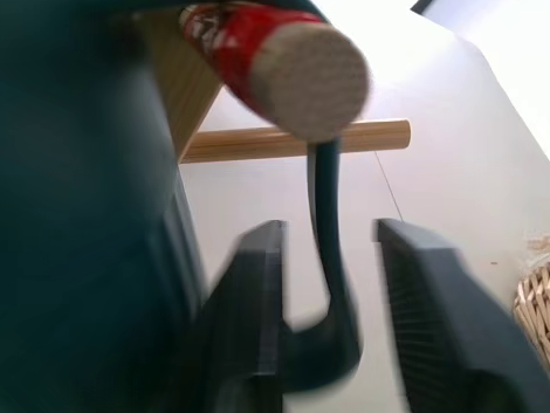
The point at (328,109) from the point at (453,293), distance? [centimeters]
Roughly 3.3 centimetres.
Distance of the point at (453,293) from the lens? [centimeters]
Roughly 6.8 centimetres.
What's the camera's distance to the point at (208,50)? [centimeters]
Roughly 6.9 centimetres.
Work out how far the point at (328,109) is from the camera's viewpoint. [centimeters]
Roughly 6.1 centimetres.
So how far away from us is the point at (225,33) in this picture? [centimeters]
Roughly 6.4 centimetres.
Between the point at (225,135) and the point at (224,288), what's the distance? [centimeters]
Roughly 8.1 centimetres.
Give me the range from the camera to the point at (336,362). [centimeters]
Roughly 9.4 centimetres.
